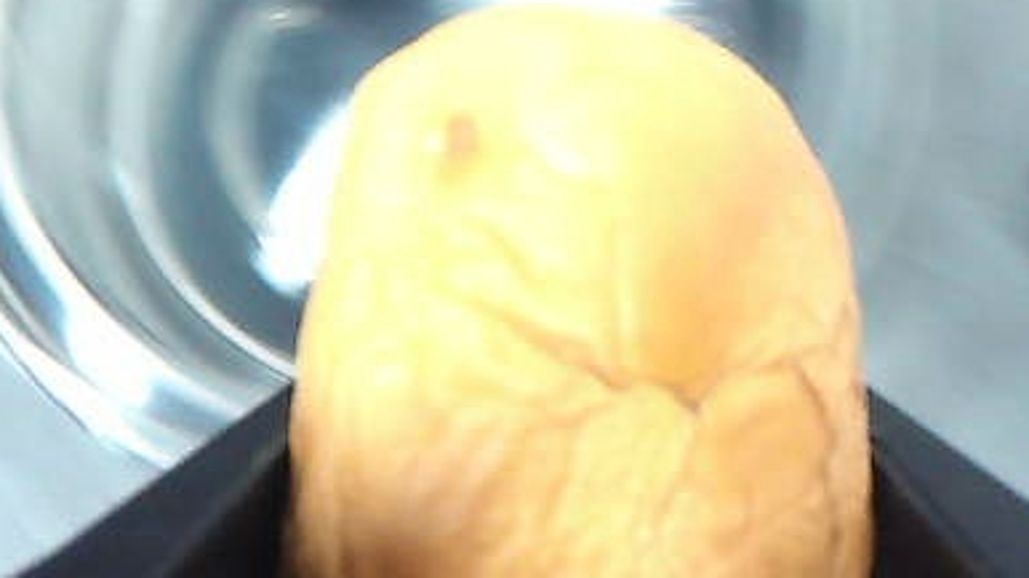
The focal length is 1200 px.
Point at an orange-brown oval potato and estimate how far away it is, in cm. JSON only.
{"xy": [579, 544], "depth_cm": 8.3}
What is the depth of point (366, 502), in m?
0.09
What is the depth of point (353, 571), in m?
0.09
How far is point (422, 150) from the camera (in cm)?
9.6
